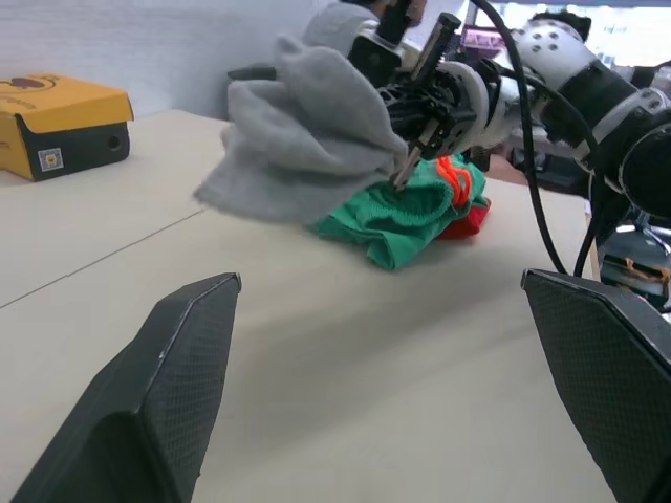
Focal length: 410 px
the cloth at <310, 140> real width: 9.1 cm
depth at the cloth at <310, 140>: 18.8 cm
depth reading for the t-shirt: 89.0 cm
